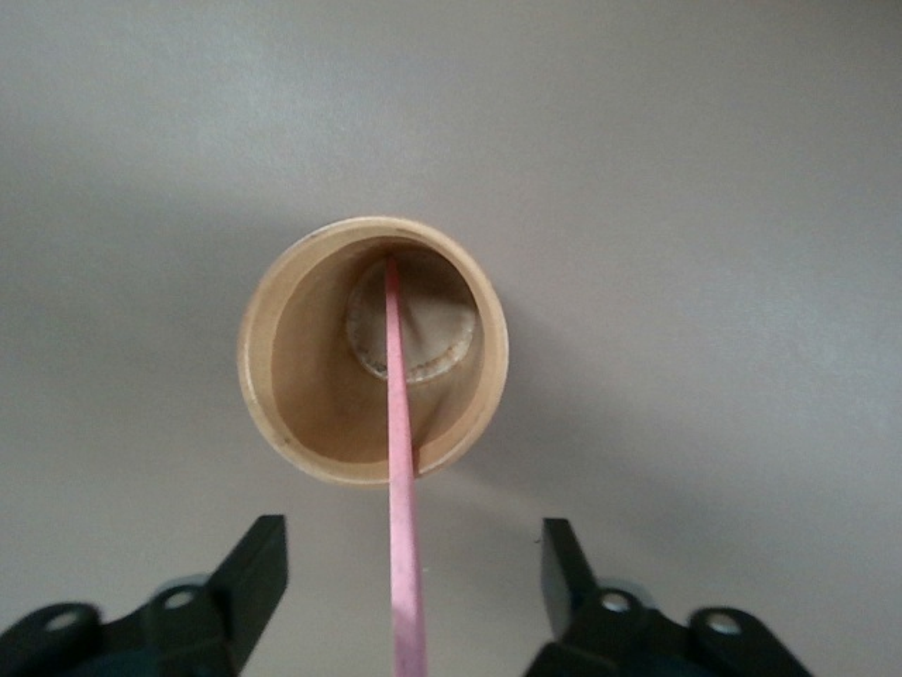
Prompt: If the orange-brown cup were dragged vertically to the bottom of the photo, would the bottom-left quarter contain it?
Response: yes

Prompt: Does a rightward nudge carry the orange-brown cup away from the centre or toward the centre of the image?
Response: toward the centre

